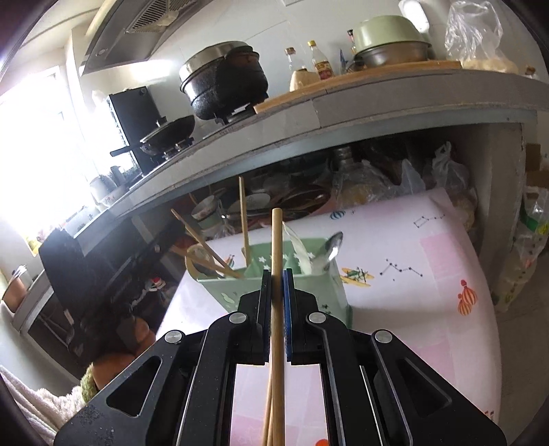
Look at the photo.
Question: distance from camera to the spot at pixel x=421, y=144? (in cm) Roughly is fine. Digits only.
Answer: 61

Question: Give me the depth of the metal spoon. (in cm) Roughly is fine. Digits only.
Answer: 19

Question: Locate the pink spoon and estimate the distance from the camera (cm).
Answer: no pink spoon in view

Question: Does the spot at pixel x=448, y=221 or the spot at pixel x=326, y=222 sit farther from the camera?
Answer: spot at pixel x=326, y=222

